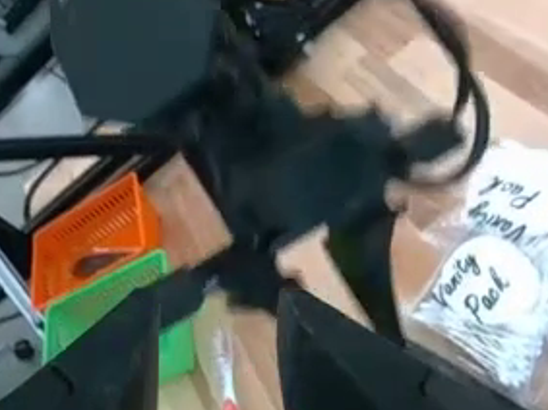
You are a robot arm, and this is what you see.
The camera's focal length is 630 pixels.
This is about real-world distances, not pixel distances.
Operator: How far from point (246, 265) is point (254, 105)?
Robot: 2.9 in.
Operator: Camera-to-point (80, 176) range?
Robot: 31.0 in.
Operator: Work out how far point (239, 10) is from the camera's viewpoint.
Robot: 27.0 in.
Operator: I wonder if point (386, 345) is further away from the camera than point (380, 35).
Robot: No.
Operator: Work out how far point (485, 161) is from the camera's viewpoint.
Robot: 20.1 in.
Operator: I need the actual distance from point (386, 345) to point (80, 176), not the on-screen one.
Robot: 29.6 in.
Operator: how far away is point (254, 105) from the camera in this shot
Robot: 11.4 in.
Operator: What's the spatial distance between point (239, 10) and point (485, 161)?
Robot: 12.4 in.
